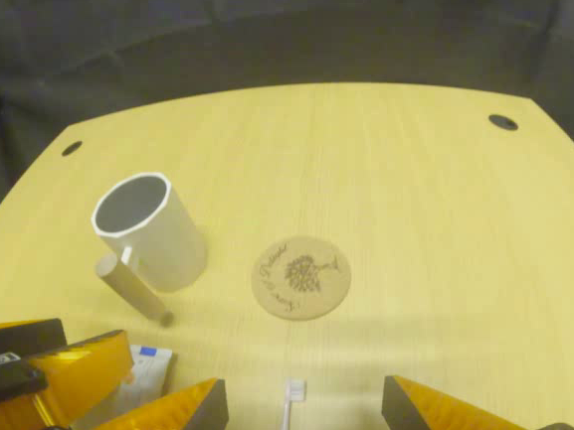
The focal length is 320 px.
The physical width of the coaster located at (300, 277) comes out to 93 millimetres.
Measured from the camera, the coaster located at (300, 277) is 299 millimetres away.
